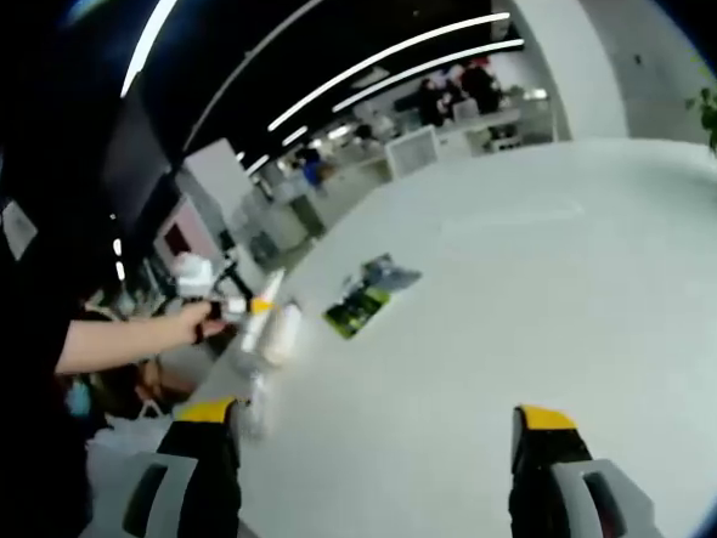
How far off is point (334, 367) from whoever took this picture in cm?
32.9 centimeters.
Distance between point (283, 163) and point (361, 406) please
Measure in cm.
517.0 centimeters.
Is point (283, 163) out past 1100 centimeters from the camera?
No.
